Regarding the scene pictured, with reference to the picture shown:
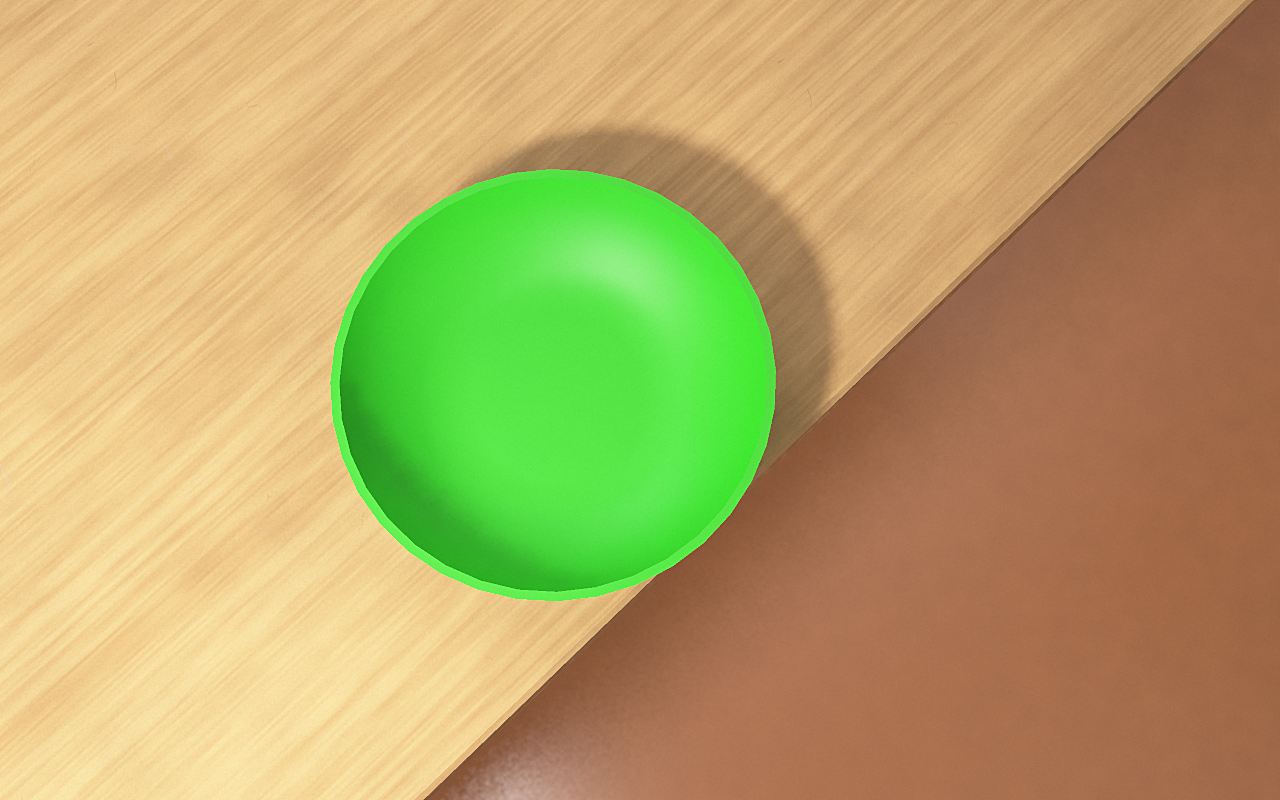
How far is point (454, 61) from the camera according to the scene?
1.567 feet

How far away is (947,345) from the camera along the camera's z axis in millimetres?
1319

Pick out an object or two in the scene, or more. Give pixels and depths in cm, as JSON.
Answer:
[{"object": "bowl", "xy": [553, 385], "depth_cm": 44.5}]

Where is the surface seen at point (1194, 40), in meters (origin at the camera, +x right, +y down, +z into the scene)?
(0.210, -0.136, 0.483)

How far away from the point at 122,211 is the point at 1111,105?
36.7 centimetres

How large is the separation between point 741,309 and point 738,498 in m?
0.07

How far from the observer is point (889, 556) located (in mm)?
1268

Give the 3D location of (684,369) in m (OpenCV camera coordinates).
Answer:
(0.016, -0.011, 0.444)

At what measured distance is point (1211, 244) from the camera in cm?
134.7

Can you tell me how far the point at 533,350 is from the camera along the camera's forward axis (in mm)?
448

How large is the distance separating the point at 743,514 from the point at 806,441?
99mm

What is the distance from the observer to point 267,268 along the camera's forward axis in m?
0.46

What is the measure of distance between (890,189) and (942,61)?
5.6 centimetres

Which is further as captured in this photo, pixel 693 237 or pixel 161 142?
pixel 161 142

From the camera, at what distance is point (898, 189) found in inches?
18.41

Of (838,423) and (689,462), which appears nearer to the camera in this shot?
(689,462)

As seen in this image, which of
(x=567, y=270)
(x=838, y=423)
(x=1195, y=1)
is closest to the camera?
(x=567, y=270)

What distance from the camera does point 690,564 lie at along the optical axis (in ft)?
4.15
